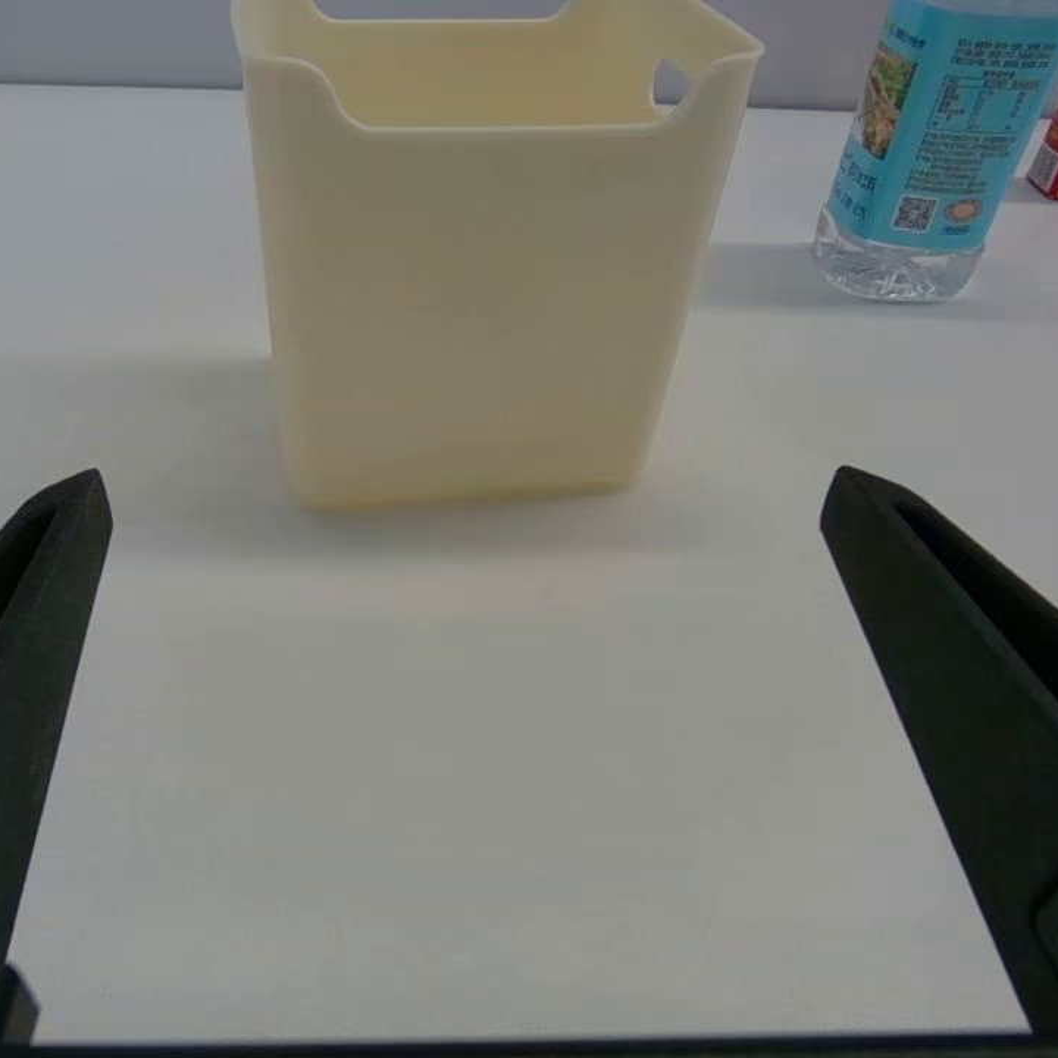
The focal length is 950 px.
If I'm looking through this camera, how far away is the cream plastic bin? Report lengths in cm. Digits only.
22.4
